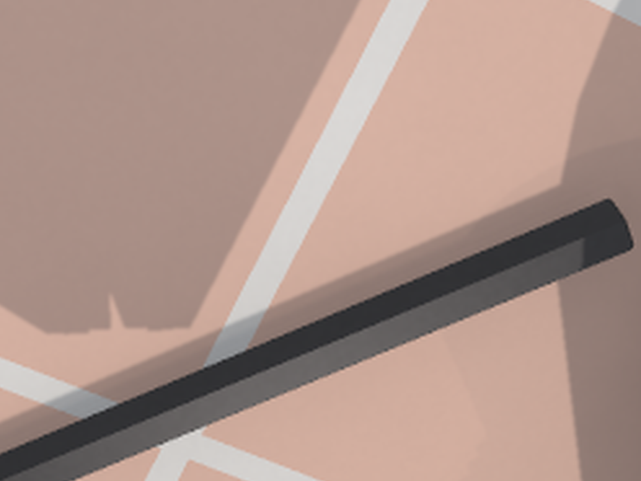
1. distance camera the surface at (86,396)
(Unit: cm)
Approximately 9.6 centimetres.
2. Estimate the true distance between the surface at (376,96) and the surface at (86,396). (Unit: cm)
Straight line: 3.7 centimetres.
3. How far is the surface at (1,469) to the surface at (394,120)? (Unit: cm)
It's about 4.6 centimetres.
4. Need depth of the surface at (376,96) from the camera. (Unit: cm)
About 9.0 centimetres from the camera.
5. Depth estimate for the surface at (233,391), please. (Unit: cm)
9.2 centimetres, roughly.
6. Estimate the distance between the camera and the surface at (394,120). (Unit: cm)
9.1 centimetres.
7. Camera distance of the surface at (1,469)? (Unit: cm)
About 9.3 centimetres from the camera.
